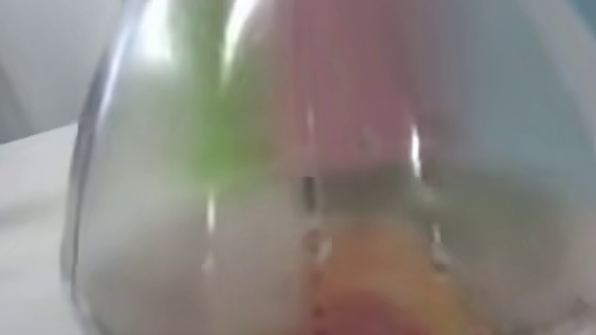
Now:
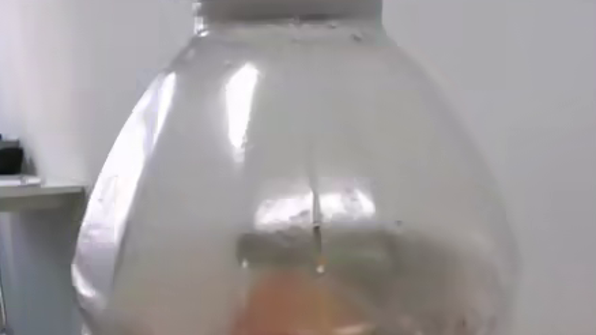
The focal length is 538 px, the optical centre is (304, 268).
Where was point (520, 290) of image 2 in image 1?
out of view
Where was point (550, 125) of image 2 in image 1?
out of view
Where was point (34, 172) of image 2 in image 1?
out of view
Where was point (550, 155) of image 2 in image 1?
out of view
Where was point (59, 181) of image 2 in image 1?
out of view
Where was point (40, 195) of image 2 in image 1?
out of view
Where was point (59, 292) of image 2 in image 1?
out of view
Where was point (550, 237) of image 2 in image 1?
out of view
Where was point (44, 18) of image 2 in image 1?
out of view
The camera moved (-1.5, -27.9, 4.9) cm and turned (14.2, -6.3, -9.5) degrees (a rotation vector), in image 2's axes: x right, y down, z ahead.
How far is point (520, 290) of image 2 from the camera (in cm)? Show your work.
Same point in image 1: out of view, so can't triangulate
Estimated depth ≈ 46.8 cm
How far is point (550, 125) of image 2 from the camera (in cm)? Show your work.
Same point in image 1: out of view, so can't triangulate
Estimated depth ≈ 42.6 cm
